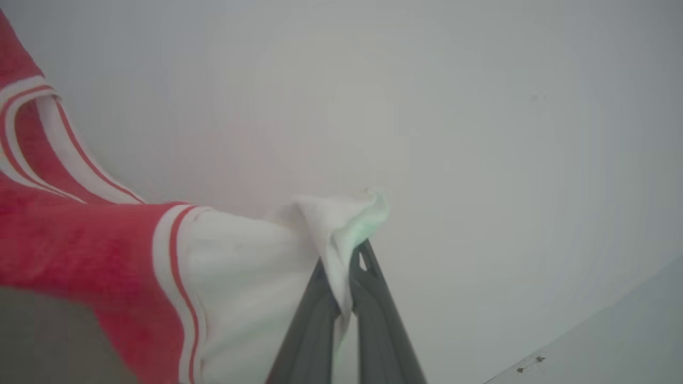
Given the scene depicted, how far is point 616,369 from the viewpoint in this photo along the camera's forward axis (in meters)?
0.343
